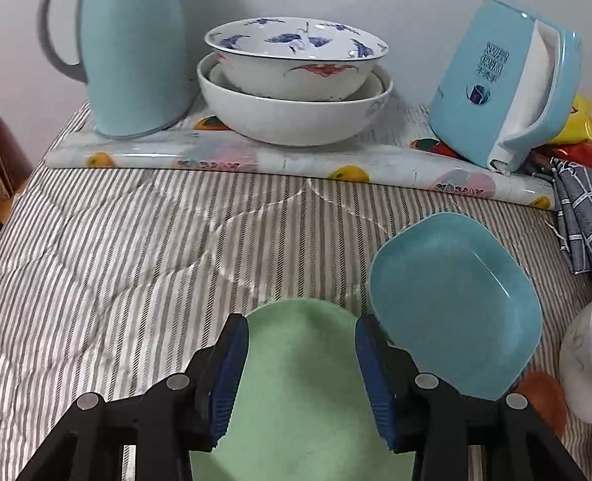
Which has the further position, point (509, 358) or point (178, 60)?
point (178, 60)

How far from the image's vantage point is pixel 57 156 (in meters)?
0.262

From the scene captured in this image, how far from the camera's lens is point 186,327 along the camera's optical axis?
0.202m

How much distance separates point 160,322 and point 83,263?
94mm

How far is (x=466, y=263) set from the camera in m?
0.239

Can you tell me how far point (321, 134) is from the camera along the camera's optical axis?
256 millimetres

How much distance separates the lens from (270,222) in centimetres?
25.6

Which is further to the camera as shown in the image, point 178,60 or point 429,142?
point 429,142

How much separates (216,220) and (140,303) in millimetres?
92

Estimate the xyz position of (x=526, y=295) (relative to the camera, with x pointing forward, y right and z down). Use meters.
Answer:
(0.208, 0.194, 0.046)

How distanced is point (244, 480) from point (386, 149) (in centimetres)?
31.0

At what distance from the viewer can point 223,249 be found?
0.239 metres

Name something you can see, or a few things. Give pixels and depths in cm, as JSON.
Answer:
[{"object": "green plate", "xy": [302, 438], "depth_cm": 16.0}]

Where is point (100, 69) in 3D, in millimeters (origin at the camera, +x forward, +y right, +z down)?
(230, -194, -169)

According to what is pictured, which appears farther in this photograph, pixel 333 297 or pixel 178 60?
pixel 178 60

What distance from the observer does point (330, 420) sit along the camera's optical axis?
165mm

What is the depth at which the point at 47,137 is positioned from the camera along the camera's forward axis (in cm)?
42.7

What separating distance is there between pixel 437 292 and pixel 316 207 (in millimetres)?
124
